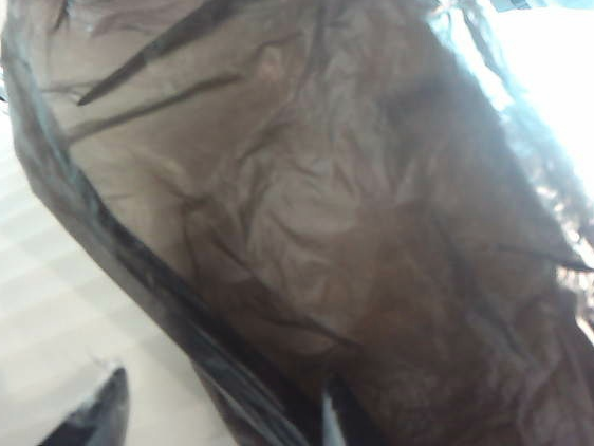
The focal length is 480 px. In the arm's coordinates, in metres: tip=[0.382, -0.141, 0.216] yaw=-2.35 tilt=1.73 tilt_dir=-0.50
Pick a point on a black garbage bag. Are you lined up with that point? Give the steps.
Black garbage bag: at (281, 131)
Where the gripper would land, going straight down: (224, 385)
Error right in the image ≈ -0.037 m (measured parallel to the ground, though from here the point appears right of the landing spot)
Error up in the image ≈ 0.019 m
Image right, in the arm's axes = (cos(yaw), sin(yaw)) = (cos(-2.35), sin(-2.35)) = (-0.703, -0.711)
Image up, in the arm's axes = (-sin(yaw), cos(yaw)) = (0.711, -0.703)
Move = error right * image right + error up * image up = -0.037 * (-0.703, -0.711) + 0.019 * (0.711, -0.703) = (0.040, 0.013) m
New position = tip + move = (0.382, -0.141) + (0.040, 0.013) = (0.422, -0.128) m
Length of the move = sqrt(0.040^2 + 0.013^2) = 0.042 m
Lined up (within 0.02 m)? 0.042 >= 0.02, so no
